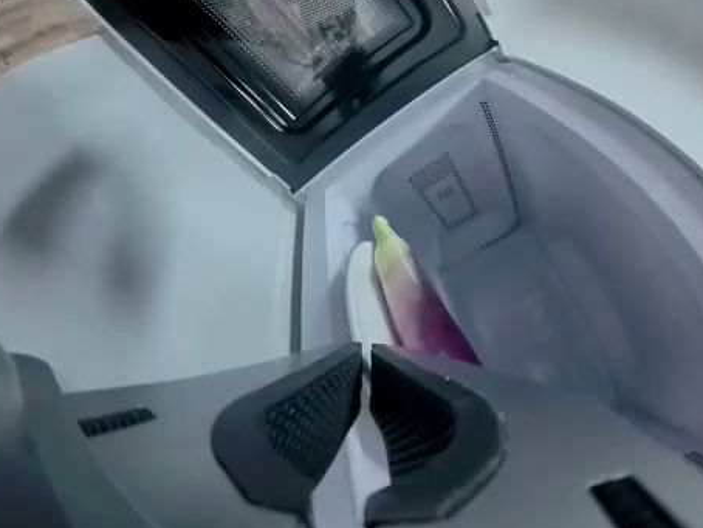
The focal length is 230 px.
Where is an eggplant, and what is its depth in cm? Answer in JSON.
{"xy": [414, 299], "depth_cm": 14.5}
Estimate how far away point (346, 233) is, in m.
0.216
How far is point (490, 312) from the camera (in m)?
0.319
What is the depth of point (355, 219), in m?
0.244
